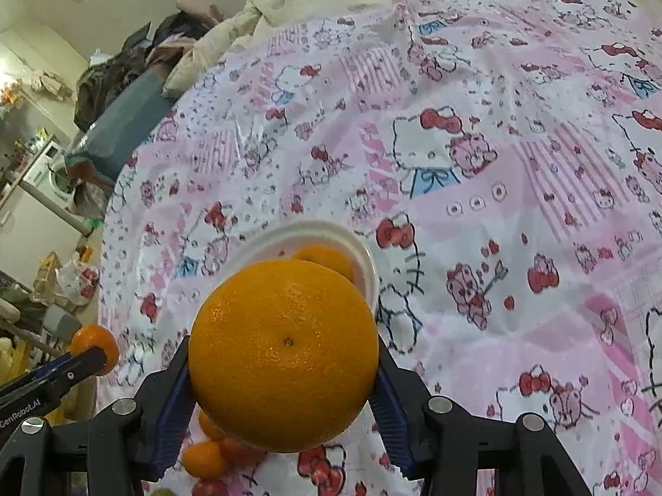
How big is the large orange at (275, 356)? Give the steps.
Actual span ≈ 5.6 cm
Opposite edges: (188, 356), (378, 356)
Span in pixels = 378 − 188 = 190 px
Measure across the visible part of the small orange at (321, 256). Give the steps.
Actual span ≈ 4.9 cm
Opposite edges: (301, 248), (352, 269)
Span in pixels = √((352 − 301)² + (269 − 248)²) = 55 px
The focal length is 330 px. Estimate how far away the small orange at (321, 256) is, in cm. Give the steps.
Depth = focal length × actual span ÷ span in pixels = 330 × 4.9 ÷ 55 = 29.4 cm
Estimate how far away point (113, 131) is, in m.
0.605
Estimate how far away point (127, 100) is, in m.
0.687
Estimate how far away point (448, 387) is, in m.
0.201
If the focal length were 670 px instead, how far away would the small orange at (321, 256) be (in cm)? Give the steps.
Depth = focal length × actual span ÷ span in pixels = 670 × 4.9 ÷ 55 = 59.7 cm
